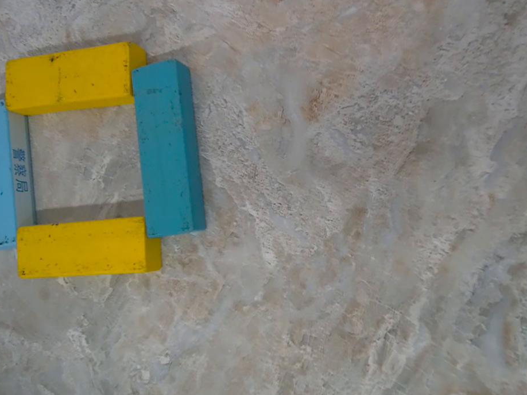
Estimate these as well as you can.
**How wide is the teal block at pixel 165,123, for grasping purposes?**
It's about 3.2 cm across.

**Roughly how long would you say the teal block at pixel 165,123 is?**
That's around 8.9 cm.

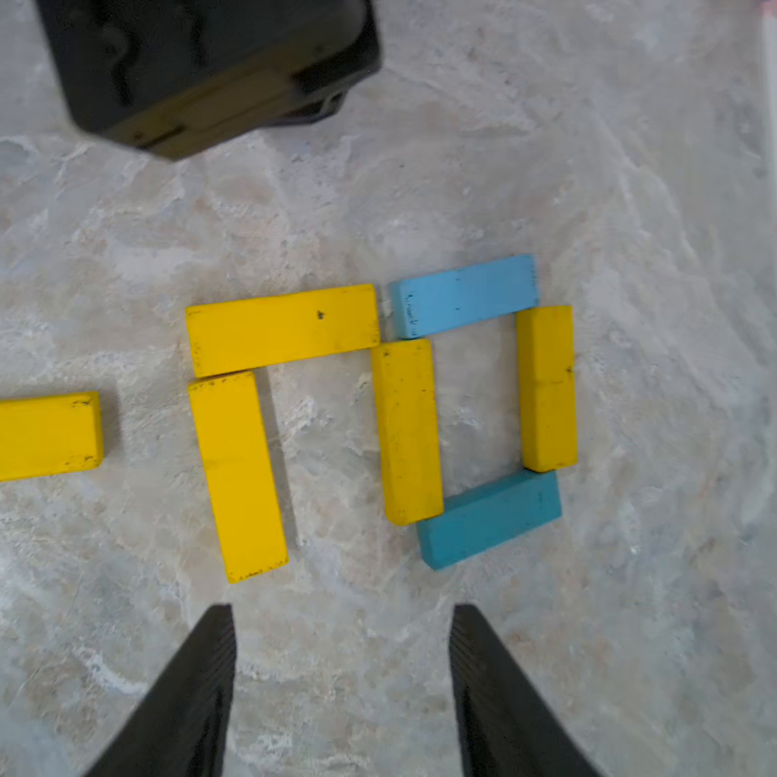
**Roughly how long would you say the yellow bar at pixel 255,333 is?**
That's around 9.0 cm.

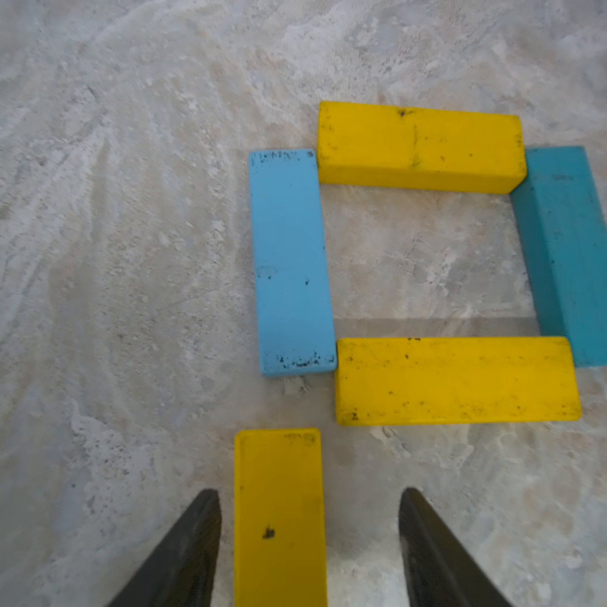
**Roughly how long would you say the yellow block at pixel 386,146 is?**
That's around 9.0 cm.

